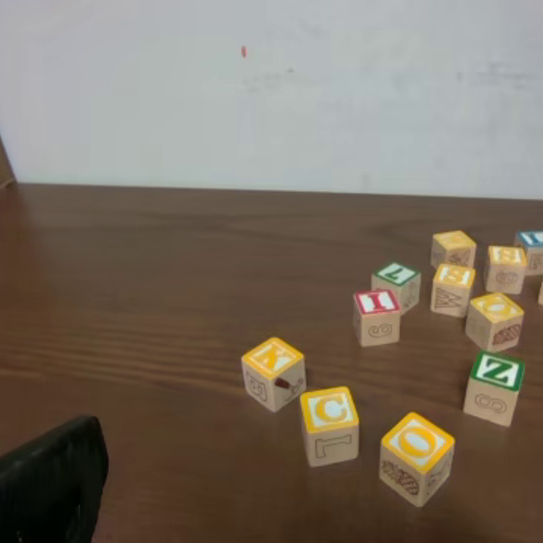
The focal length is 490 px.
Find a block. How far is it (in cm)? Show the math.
Location: (417, 444)
Endpoints: (394, 489), (435, 427)
Apparent size = √((435 − 394)² + (489 − 427)²) = 74 px
Physical size ≈ 4.0 cm
Distance = focal length × physical size / apparent size = 490 × 4.0 / 74 = 26.5 cm
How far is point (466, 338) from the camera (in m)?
0.38
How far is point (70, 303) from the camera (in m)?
0.42
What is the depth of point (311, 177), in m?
0.62
